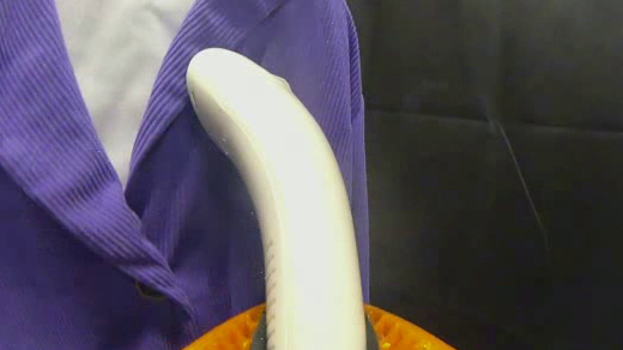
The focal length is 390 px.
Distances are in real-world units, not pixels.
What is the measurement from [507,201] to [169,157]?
1.827 feet

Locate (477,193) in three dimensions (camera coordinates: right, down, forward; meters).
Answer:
(0.282, 0.041, 0.629)

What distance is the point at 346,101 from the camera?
0.27 meters

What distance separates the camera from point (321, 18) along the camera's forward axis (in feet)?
0.78

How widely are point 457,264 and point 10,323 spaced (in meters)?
0.66

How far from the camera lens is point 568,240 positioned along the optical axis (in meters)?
0.50

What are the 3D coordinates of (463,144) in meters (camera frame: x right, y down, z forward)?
(0.267, -0.058, 0.653)

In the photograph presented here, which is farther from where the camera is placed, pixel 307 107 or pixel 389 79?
pixel 389 79

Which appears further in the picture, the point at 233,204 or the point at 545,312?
the point at 545,312

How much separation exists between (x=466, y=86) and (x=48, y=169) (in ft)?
2.17

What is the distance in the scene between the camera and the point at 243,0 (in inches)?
7.67

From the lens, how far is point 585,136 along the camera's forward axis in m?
0.48

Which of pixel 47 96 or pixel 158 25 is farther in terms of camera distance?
pixel 158 25

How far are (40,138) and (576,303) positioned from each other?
0.67m

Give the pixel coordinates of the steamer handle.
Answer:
[304, 291]

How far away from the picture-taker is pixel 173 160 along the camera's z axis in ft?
0.64

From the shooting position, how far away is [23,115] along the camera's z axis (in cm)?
14.1

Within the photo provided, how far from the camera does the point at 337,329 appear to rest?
0.10 m
